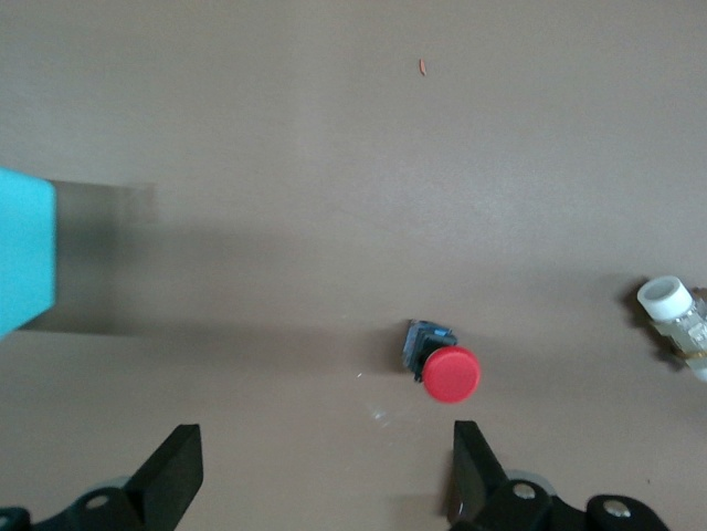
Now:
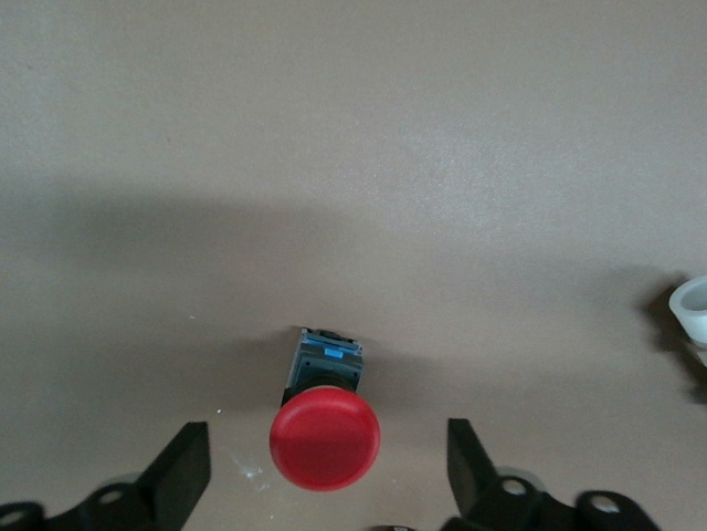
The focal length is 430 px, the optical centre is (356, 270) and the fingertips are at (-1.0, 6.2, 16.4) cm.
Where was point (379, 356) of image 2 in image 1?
[460, 336]
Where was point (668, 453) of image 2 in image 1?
[644, 396]
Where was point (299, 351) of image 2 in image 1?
[419, 332]
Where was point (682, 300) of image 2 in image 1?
[645, 293]
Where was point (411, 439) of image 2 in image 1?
[480, 391]
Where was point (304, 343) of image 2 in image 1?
[420, 327]
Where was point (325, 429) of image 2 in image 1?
[454, 367]
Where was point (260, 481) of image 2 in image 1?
[384, 420]
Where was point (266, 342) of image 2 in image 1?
[389, 330]
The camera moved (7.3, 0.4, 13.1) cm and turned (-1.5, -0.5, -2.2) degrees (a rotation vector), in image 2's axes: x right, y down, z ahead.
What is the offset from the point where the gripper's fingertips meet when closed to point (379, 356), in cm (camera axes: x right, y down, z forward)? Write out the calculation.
Same point in image 1: (460, 336)
Lens distortion: small
With the camera's turn undone = (460, 336) rotated by (1.5, 0.5, 2.2) degrees = (461, 329)
Parallax in x = 461 − 379 = 82 px
Pixels from centre = 461 − 356 = 105 px
Depth = (focal length × move right − pixels from centre × move ahead) / parallax = (430 × 7.3 − 105 × 13.1) / 82 = (3139 − 1375.5) / 82 = 1763.5 / 82 = 21.5 cm
Right of the camera = (x − centre x) × depth / focal length = (379 − 356) × 21.5 / 430 = 1.1 cm
Down from the camera = (y − centre y) × depth / focal length = (356 − 270) × 21.5 / 430 = 4.3 cm
From the fingertips = (right, down, depth) − fingertips = (1.1, 4.3, 21.5) − (-1.0, 6.2, 16.4) = (2.1, -1.9, 5.1) cm
Between the fingers? no
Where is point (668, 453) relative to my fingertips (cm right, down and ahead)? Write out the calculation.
Same point in image 1: (644, 396)
Lens distortion: small
With the camera's turn undone = (644, 396) rotated by (1.5, 0.5, 2.2) degrees = (642, 396)
Parallax in y = 396 − 453 = -57 px
Pixels from centre = 396 − 270 = 126 px
Depth = (focal length × move down − pixels from centre × move ahead) / parallax = (430 × 0.4 − 126 × 13.1) / (-57) = (172 − 1650.6) / (-57) = -1478.6 / (-57) = 25.9 cm
Right of the camera ≈ 19.0 cm
Down from the camera ≈ 11.2 cm
From the fingertips = (right, down, depth) − fingertips = (19.0, 11.2, 25.9) − (-1.0, 6.2, 16.4) = (20.0, 5.0, 9.5) cm
Between the fingers? no
